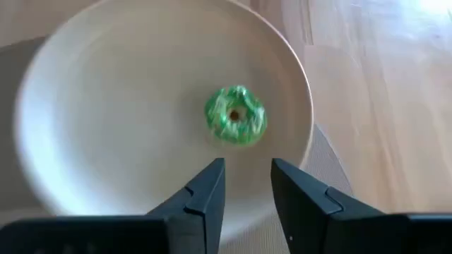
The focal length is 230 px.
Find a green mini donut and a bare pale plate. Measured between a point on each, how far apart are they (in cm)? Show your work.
Green mini donut: at (234, 114), depth ~ 16.2 cm
Bare pale plate: at (106, 106), depth ~ 16.1 cm
Offset in the image plane ~ 9.1 cm
Depth offset = 16.2 - 16.1 = 0.1 cm
Total distance = sqrt(offset in the image plane**2 + depth offset**2) = sqrt(9.1**2 + 0.1**2) = 9.1 cm
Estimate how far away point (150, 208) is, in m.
0.147
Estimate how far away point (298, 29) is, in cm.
22.1
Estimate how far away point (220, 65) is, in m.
0.180
